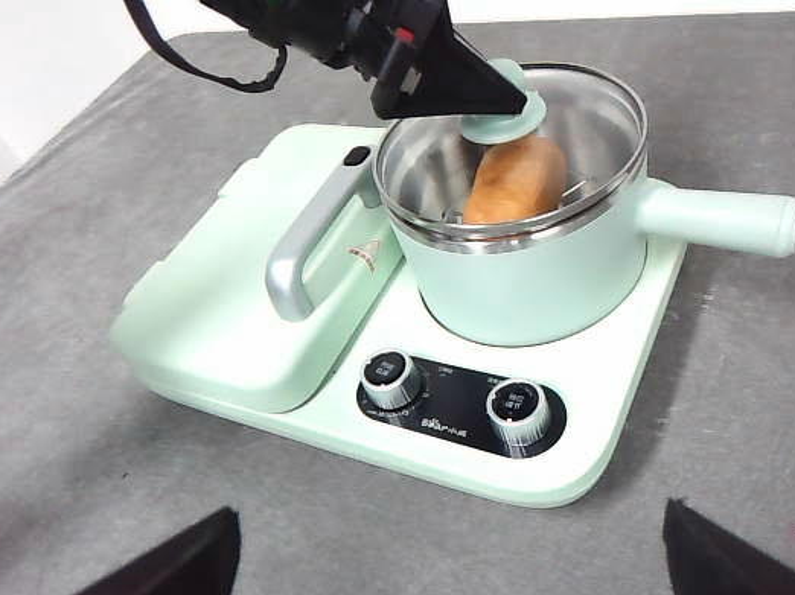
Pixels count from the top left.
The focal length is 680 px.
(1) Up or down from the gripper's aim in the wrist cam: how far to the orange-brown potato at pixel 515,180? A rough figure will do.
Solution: Up by 27 millimetres
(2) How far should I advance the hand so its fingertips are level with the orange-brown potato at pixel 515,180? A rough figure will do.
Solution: 301 millimetres
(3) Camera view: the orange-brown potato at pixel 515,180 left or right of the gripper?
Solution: Right
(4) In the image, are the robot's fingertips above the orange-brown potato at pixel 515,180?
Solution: No
